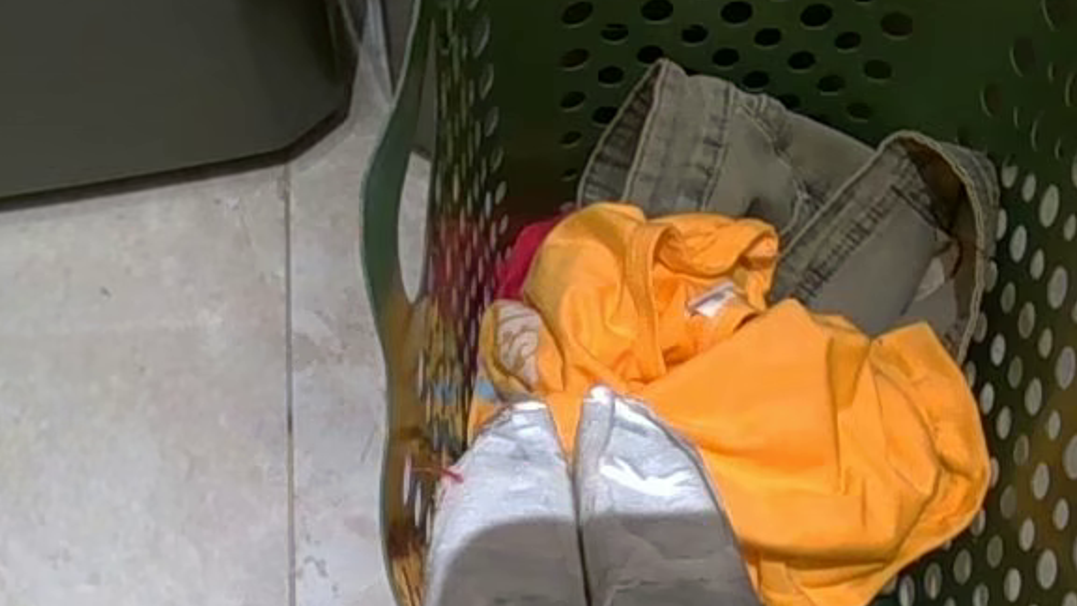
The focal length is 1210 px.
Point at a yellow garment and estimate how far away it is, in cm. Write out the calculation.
Pixel: (825, 418)
Edge pixels: (557, 225), (930, 548)
Size in pixels = sqrt((930 - 557)^2 + (548 - 225)^2) = 493 px
Real size: about 21.7 cm
Depth = focal length * real size / size in pixels = 1210 * 21.7 / 493 = 53.3 cm
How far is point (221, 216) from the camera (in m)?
0.75
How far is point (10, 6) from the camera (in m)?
0.59
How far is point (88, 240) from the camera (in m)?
0.75
